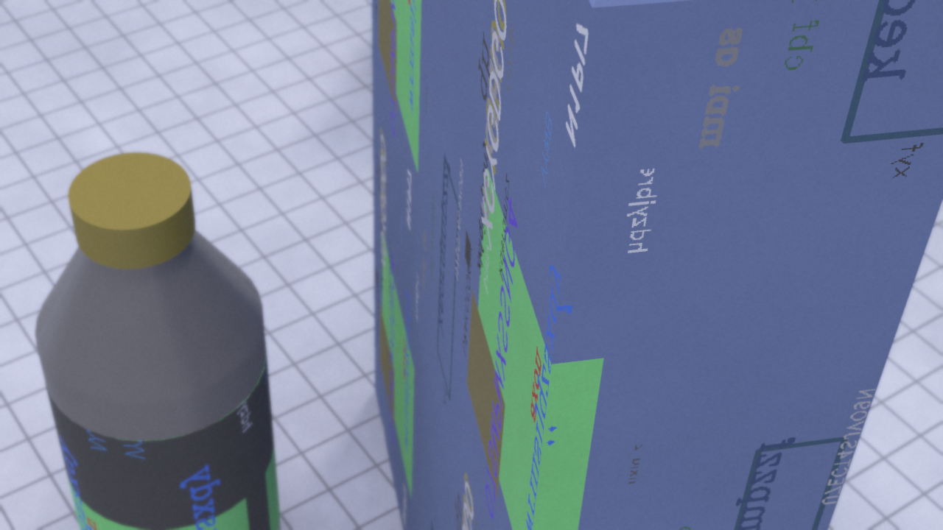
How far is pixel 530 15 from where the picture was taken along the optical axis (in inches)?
8.33

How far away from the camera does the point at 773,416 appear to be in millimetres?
242

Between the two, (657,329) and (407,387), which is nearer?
(657,329)

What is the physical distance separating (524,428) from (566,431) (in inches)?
0.59

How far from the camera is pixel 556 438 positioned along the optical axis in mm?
235

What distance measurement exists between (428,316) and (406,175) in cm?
3.8

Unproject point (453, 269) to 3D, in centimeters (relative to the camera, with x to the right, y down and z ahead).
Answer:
(-0.4, 0.1, 30.7)

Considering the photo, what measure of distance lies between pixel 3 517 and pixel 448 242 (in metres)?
0.23

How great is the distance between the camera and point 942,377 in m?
0.53

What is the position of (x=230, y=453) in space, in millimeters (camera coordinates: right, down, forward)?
(-66, 52, 393)

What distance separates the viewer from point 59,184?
0.58 m

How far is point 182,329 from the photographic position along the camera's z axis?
36.5 cm

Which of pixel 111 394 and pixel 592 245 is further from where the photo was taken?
pixel 111 394

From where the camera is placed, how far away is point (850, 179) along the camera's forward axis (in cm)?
20.7

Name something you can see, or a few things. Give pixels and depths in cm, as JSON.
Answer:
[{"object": "bottle", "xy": [157, 361], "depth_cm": 36.4}]

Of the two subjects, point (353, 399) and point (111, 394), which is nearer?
point (111, 394)

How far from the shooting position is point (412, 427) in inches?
16.17

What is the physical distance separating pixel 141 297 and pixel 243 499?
8.0 centimetres
